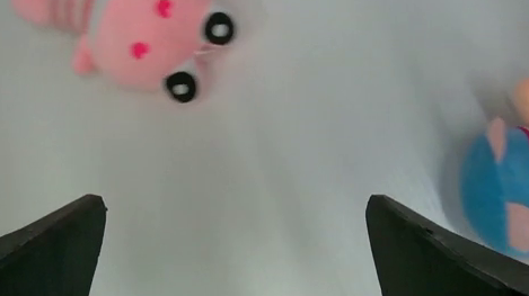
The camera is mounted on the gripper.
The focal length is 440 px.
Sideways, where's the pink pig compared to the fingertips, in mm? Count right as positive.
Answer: -72
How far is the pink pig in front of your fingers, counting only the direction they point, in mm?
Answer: 209
